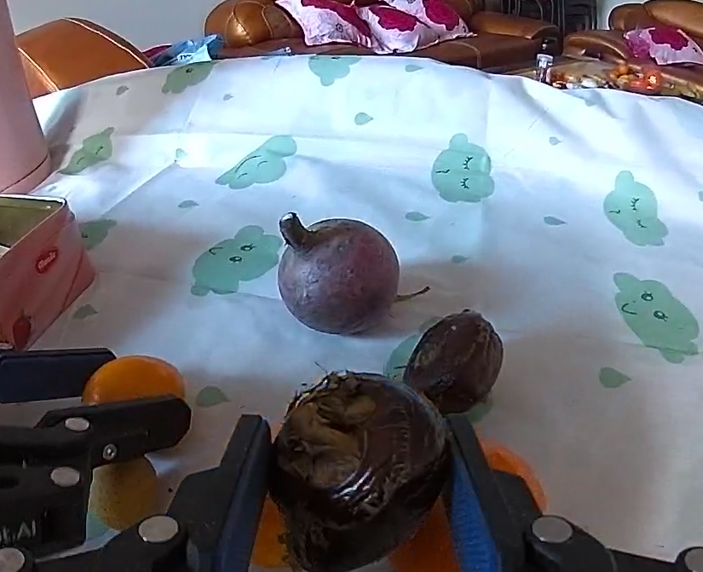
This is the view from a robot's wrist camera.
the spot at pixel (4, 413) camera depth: 19 cm
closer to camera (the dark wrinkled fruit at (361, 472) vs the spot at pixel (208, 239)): the dark wrinkled fruit at (361, 472)
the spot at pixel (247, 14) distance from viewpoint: 230 cm
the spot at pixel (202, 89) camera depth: 42 cm
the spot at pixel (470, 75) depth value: 37 cm
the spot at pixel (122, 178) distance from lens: 38 cm
